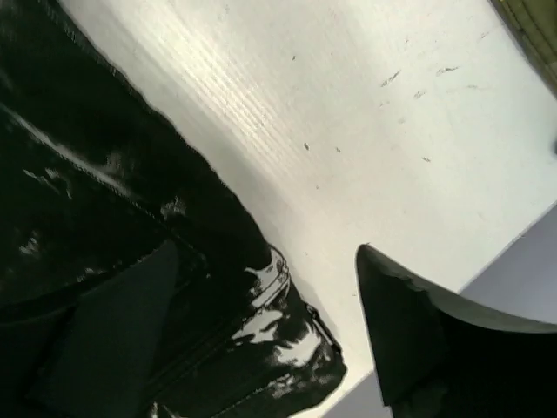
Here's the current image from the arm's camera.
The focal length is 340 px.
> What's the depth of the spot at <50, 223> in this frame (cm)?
Approximately 16.2 centimeters
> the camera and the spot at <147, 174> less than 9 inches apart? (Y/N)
Y
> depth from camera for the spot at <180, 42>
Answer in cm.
Approximately 17.5 centimeters
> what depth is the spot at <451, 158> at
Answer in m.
Approximately 0.248 meters
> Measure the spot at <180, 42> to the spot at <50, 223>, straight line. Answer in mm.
Approximately 111 millimeters
